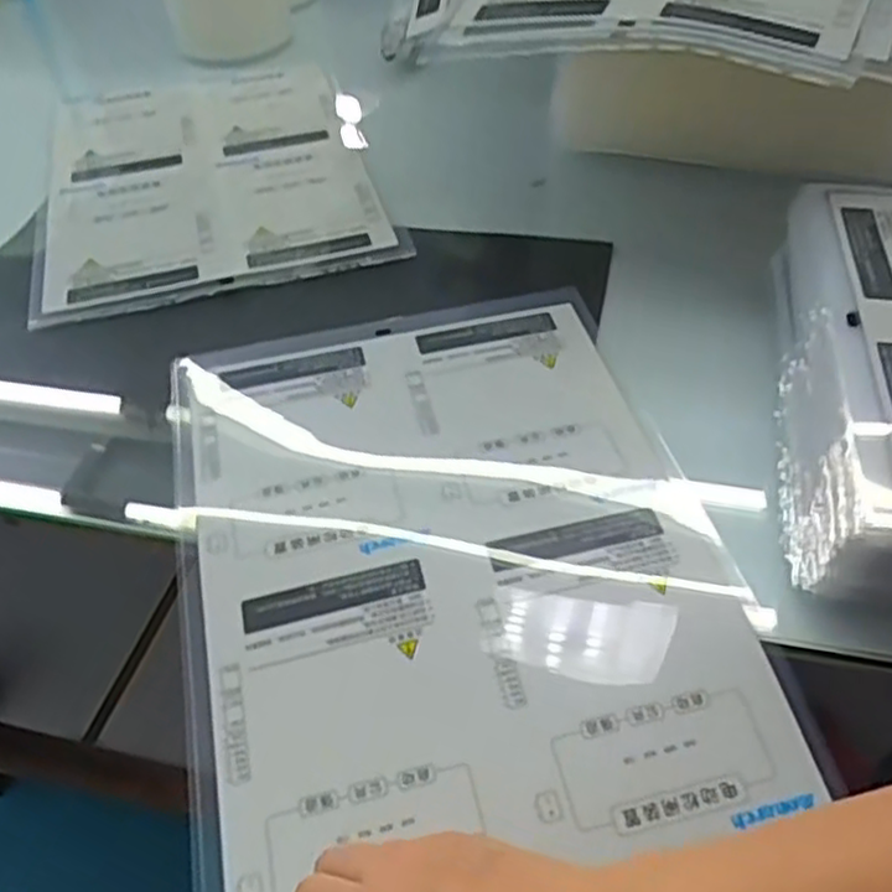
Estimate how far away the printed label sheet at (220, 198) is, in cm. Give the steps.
Opposite edges: (28, 307), (410, 239)
Physical span ≈ 34.8 cm
Span in the image = √((410 − 28)² + (307 − 239)²) = 388 px
Focal length ≈ 840 px
Distance from the camera = focal length × physical span ÷ span in the image = 840 × 34.8 ÷ 388 = 75.3 cm
